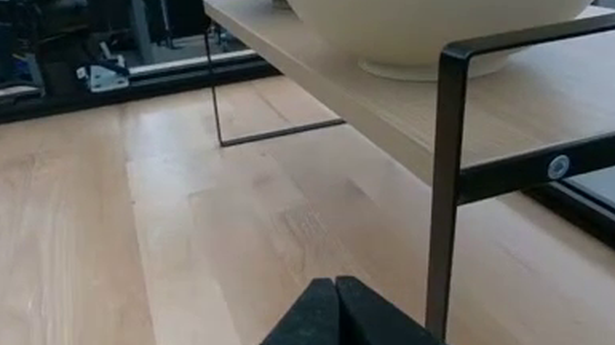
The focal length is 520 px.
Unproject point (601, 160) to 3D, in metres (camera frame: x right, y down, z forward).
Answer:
(0.093, -0.003, 0.169)

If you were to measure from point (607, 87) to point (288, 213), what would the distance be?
0.863 ft

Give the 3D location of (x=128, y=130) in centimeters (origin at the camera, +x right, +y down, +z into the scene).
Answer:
(-21.6, -5.1, 61.8)

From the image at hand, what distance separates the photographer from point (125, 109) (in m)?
0.696

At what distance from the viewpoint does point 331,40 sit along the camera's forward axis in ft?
0.729

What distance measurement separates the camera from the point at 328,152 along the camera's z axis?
528 millimetres

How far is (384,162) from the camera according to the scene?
0.502 metres

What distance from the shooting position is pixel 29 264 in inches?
14.60

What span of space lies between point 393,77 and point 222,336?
177mm

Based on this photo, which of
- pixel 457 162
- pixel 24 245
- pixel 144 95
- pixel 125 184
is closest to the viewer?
pixel 457 162

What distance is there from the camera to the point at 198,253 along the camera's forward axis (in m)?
0.374

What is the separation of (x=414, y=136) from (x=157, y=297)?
22.8cm

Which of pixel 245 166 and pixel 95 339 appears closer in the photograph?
pixel 95 339

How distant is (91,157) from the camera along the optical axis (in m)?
0.547

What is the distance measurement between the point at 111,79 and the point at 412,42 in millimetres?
614

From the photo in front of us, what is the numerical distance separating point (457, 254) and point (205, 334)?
180 millimetres

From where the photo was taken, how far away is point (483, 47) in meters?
0.139

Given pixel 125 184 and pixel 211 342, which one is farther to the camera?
pixel 125 184

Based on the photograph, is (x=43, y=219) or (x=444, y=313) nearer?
(x=444, y=313)

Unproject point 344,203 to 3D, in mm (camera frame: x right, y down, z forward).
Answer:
(30, 26, 431)

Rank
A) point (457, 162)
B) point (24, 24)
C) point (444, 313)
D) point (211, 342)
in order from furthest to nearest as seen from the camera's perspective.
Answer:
point (24, 24) → point (211, 342) → point (444, 313) → point (457, 162)

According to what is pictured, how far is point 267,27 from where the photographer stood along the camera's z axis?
0.349 m

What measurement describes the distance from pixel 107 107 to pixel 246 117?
0.694 feet
